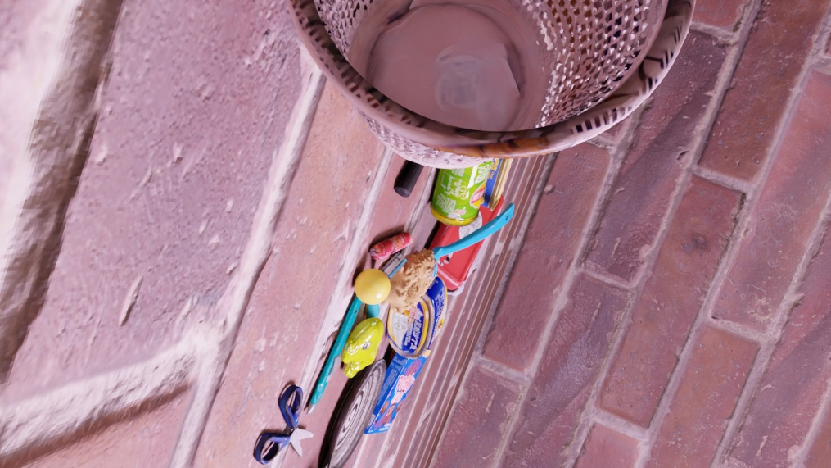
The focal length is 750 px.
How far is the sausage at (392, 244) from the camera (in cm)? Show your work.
Edge pixels: (371, 257), (409, 234)
Physical span ≈ 5.5 cm
Span in pixels = √((409 − 371)² + (257 − 234)²) = 44 px
Distance = focal length × physical span ÷ span in pixels = 750 × 5.5 ÷ 44 = 93.8 cm
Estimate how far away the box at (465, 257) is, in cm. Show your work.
Edge pixels: (502, 195), (446, 286)
Physical span ≈ 17.6 cm
Span in pixels = √((502 − 446)² + (286 − 195)²) = 107 px
Distance = focal length × physical span ÷ span in pixels = 750 × 17.6 ÷ 107 = 123.4 cm
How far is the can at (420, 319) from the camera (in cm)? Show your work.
Edge pixels: (437, 276), (399, 355)
Physical span ≈ 12.8 cm
Span in pixels = √((437 − 399)² + (355 − 276)²) = 88 px
Distance = focal length × physical span ÷ span in pixels = 750 × 12.8 ÷ 88 = 109.1 cm
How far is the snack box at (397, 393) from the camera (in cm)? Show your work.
Edge pixels: (409, 358), (368, 434)
Physical span ≈ 13.8 cm
Span in pixels = √((409 − 368)² + (434 − 358)²) = 86 px
Distance = focal length × physical span ÷ span in pixels = 750 × 13.8 ÷ 86 = 120.3 cm
